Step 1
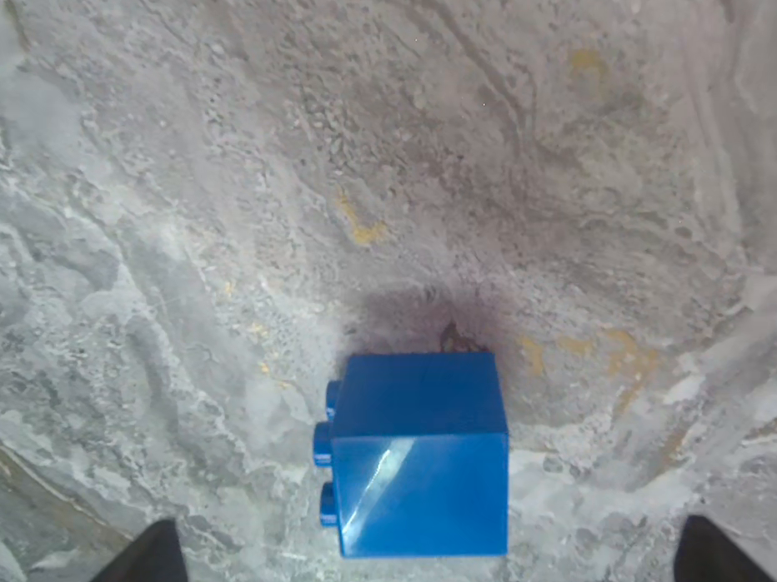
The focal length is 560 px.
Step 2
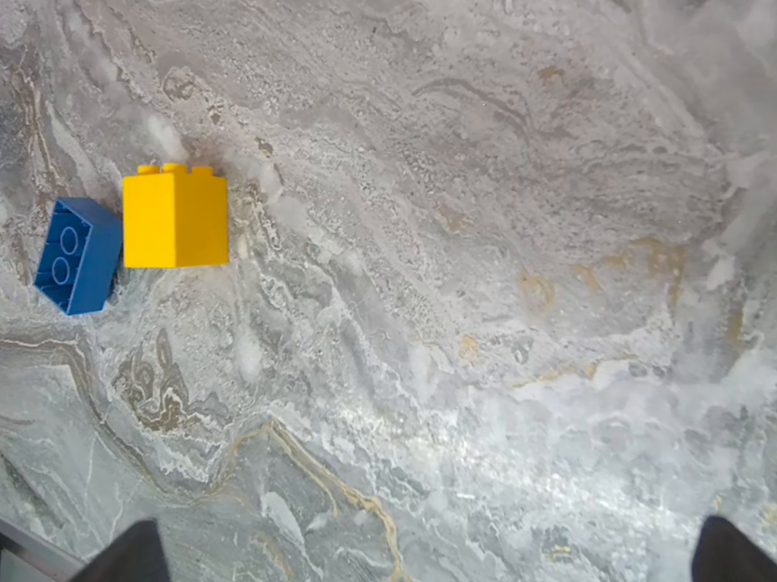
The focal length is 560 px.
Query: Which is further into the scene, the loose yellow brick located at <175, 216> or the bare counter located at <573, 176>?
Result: The loose yellow brick.
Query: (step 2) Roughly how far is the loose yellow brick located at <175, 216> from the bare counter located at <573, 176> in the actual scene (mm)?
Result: 166 millimeters.
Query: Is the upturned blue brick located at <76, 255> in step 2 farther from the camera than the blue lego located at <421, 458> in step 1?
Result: Yes.
